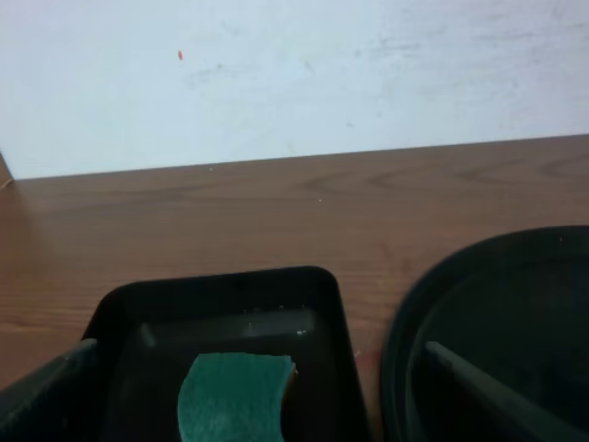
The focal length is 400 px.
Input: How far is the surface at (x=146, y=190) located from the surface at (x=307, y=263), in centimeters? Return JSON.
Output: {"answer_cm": 30.2}
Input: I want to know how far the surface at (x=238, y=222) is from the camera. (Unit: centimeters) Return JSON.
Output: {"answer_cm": 47.1}
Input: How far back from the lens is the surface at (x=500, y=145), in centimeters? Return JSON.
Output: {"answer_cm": 57.4}
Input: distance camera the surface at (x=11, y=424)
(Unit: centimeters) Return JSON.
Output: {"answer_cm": 6.3}
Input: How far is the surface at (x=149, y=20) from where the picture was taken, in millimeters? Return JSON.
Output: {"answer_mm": 511}
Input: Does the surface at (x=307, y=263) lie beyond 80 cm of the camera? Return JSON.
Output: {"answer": false}
